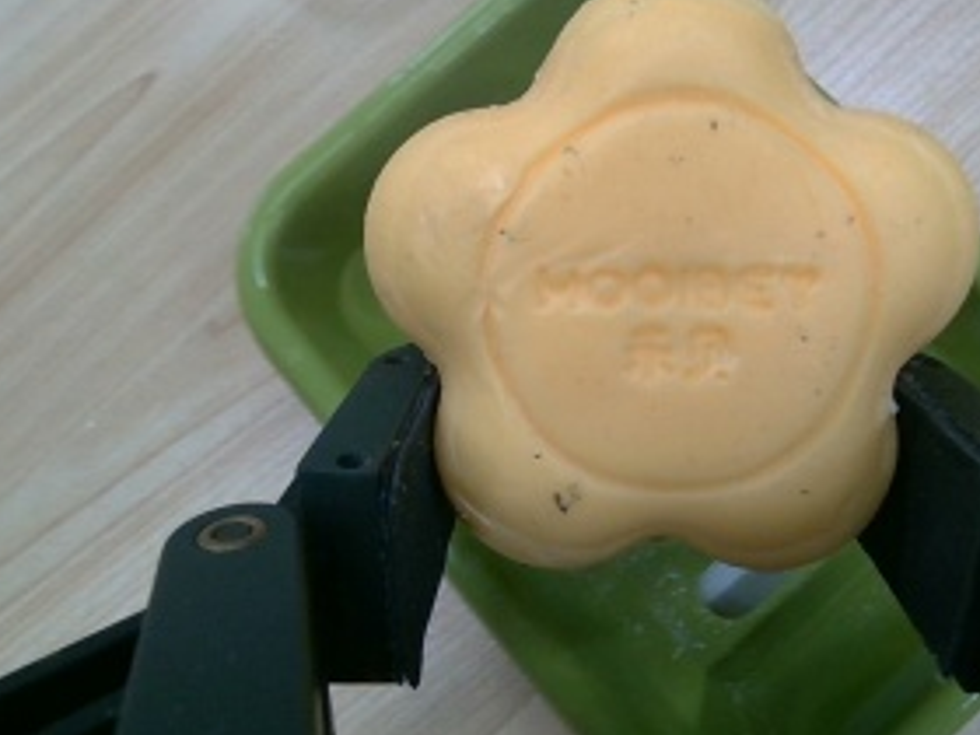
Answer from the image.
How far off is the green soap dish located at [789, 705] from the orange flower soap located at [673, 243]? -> 8.9 cm
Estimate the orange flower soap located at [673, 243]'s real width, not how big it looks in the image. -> 5.2 cm
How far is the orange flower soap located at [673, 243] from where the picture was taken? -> 6.2 cm
